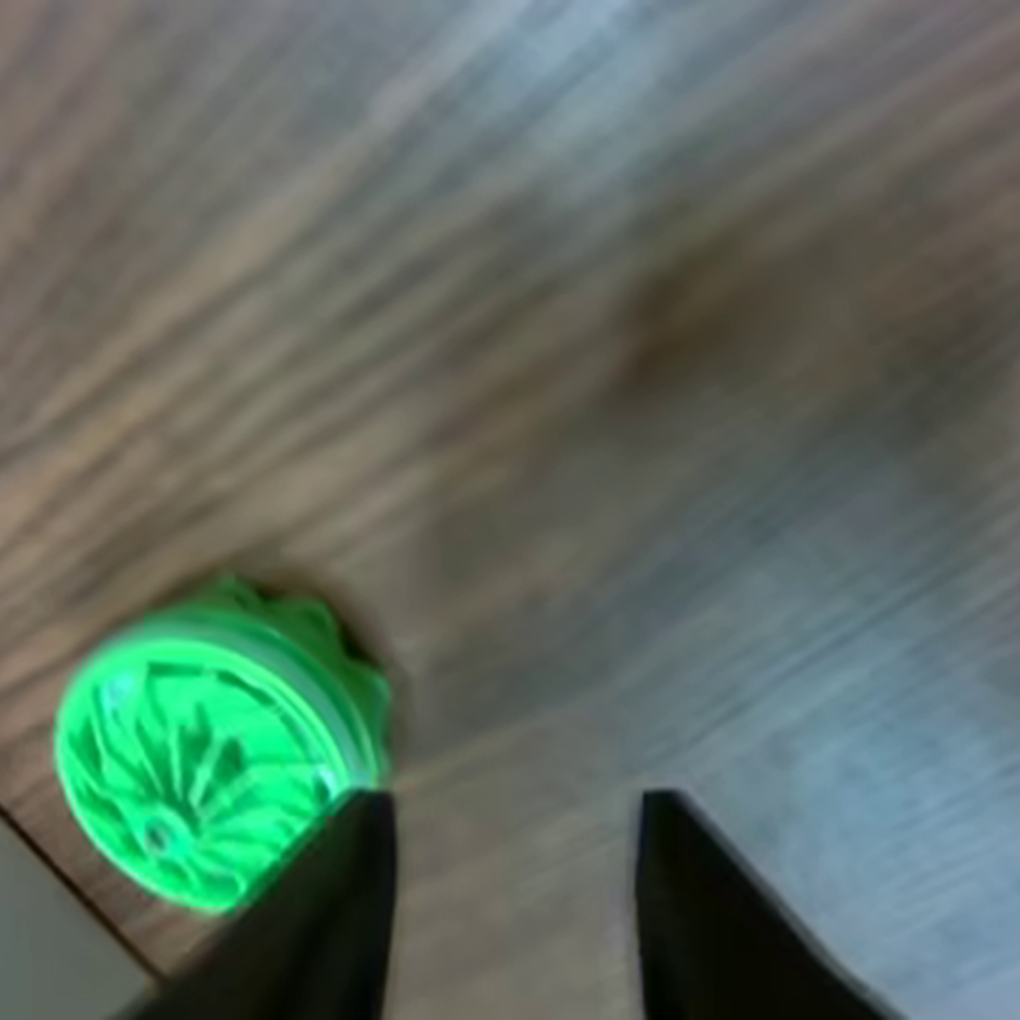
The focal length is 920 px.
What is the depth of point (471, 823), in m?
0.166
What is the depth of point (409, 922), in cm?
17.5
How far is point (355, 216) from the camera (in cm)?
13.6
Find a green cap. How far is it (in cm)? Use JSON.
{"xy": [219, 732], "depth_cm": 14.0}
